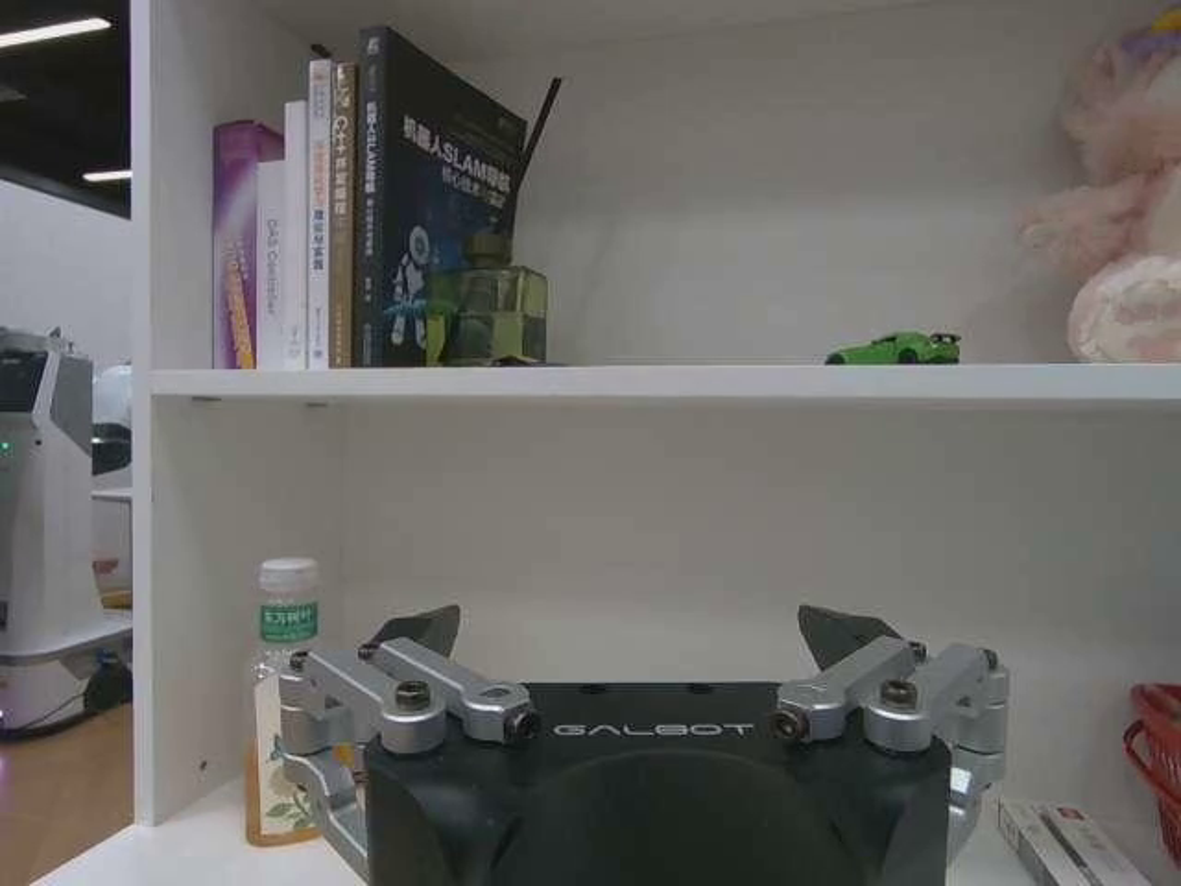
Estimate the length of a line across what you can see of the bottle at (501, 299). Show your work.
Real size ~ 9.6 cm
Edge pixels: (429, 299), (547, 299)
Size in the image = 547 - 429 = 118 px
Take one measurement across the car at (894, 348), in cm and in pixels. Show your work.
Real size ~ 6.4 cm
Edge pixels: (847, 348), (958, 348)
Size in the image = 958 - 847 = 111 px
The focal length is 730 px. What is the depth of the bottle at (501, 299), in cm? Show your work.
Depth = focal length * real size / size in the image = 730 * 9.6 / 118 = 59.4 cm
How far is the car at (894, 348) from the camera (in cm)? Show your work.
Depth = focal length * real size / size in the image = 730 * 6.4 / 111 = 42.1 cm
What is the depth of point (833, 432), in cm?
62.4
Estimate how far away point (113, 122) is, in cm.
595.1
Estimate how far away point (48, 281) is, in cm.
355.8
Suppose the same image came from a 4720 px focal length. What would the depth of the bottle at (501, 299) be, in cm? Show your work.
Depth = focal length * real size / size in the image = 4720 * 9.6 / 118 = 384.0 cm
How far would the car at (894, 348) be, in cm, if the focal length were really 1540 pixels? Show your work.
Depth = focal length * real size / size in the image = 1540 * 6.4 / 111 = 88.8 cm
